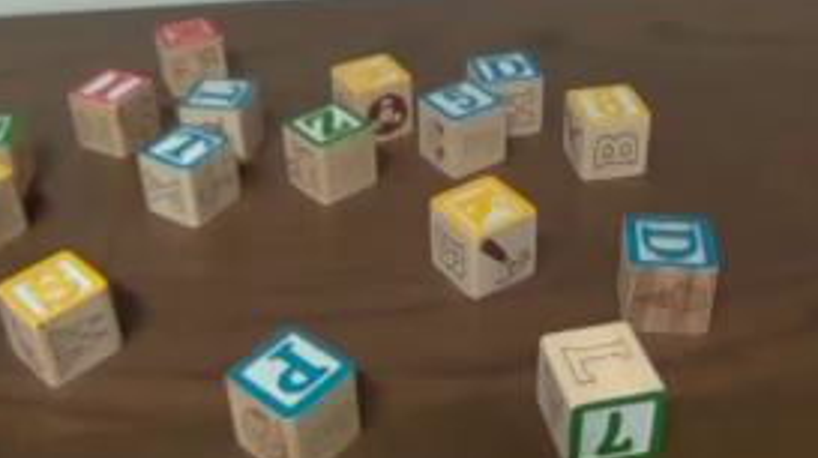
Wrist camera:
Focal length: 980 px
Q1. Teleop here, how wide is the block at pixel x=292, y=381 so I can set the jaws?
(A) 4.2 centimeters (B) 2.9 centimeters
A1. A

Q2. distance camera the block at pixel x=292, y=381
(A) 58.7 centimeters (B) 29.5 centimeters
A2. B

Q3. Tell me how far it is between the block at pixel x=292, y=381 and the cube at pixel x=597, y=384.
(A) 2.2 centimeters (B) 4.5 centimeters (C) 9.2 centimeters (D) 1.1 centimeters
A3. C

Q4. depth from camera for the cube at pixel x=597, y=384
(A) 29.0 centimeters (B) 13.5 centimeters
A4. A

